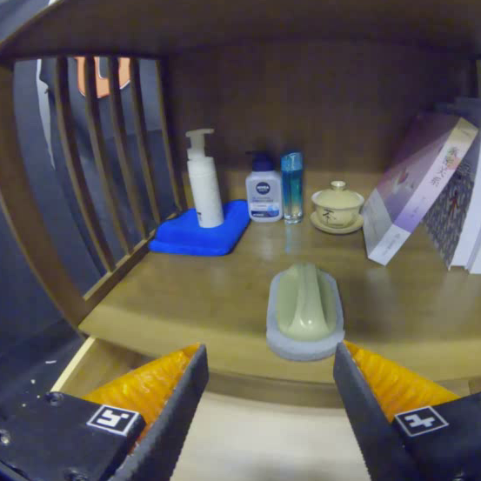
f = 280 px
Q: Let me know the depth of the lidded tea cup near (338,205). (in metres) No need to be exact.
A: That's 0.40 m.
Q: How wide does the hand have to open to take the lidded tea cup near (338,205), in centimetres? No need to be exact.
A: That'd be about 7 cm.
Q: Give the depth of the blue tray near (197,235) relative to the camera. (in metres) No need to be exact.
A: It's 0.41 m away.
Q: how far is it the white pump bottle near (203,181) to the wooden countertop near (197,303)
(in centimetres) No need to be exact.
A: approx 22 cm
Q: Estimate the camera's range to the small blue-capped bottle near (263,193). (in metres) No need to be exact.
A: 0.46 m from the camera.
